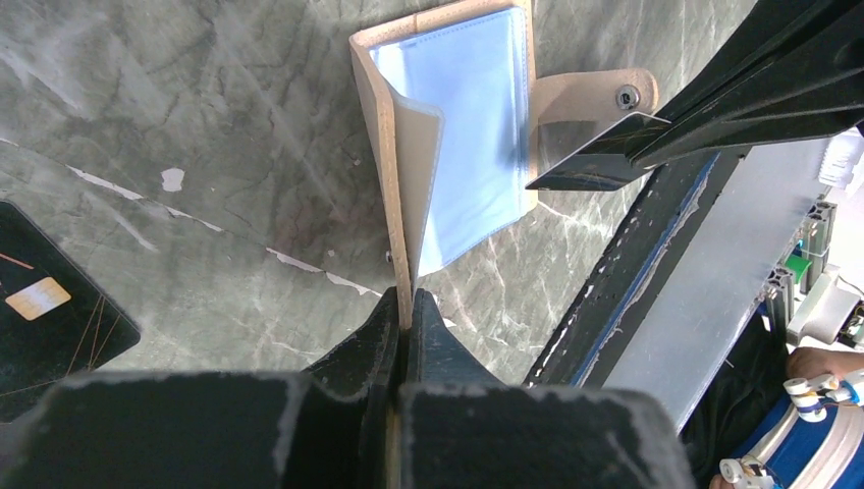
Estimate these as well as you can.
[request] What is the lateral distance, with direction, from the gripper tips to the card holder @ (457, 102)?
[reply] right: 16mm
[request] Teleop check — nudging the hand 100mm forward, would it still be short of the card holder @ (457, 102)? True or false?
[reply] false
[request] What's the range from the camera to the black card @ (67, 330)?
[reply] around 125mm
[request] Before grasping the black card @ (67, 330), should you move the gripper right? True or false?
[reply] false
